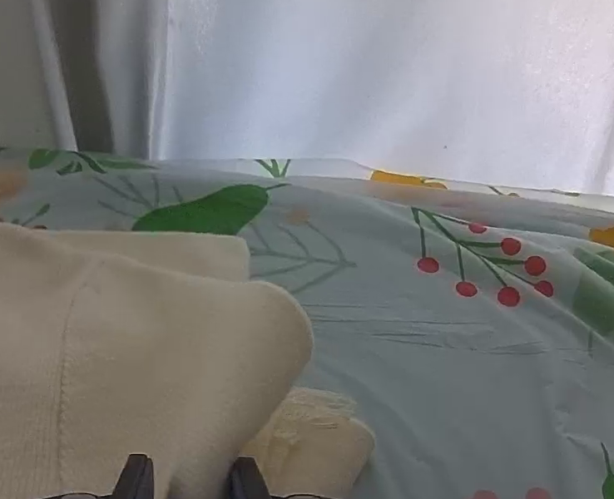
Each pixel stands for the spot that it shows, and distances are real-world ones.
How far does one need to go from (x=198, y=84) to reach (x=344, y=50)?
0.10 m

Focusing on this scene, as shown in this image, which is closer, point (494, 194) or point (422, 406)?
point (422, 406)

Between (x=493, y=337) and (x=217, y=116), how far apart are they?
254mm

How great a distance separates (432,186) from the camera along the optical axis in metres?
0.44

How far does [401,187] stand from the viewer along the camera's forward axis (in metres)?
0.42

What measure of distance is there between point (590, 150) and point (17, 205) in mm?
401

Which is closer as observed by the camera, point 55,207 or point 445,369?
point 445,369

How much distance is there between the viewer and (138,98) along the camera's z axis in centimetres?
42.6

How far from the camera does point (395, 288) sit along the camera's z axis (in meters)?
0.32

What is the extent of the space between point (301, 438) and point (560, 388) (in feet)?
0.42

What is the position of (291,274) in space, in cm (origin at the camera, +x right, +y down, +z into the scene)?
(-0.8, 1.3, 31.8)

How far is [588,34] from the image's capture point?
0.38 metres

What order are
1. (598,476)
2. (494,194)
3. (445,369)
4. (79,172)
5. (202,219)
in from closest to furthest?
(598,476), (445,369), (202,219), (79,172), (494,194)

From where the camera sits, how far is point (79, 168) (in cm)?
40.1

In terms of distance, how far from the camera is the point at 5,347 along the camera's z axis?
0.18 meters

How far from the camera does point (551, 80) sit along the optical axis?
40.5 centimetres

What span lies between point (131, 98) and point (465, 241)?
9.81 inches

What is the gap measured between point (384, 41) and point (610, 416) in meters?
0.27

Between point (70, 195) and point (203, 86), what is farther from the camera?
point (203, 86)

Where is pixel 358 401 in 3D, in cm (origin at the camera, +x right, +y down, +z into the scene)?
(2.3, 6.2, 25.5)

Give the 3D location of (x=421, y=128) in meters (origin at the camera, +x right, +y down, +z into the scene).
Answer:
(0.084, -0.088, 0.443)

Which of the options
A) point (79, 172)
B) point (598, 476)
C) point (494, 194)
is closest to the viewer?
point (598, 476)

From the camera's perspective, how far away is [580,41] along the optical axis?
1.254 feet
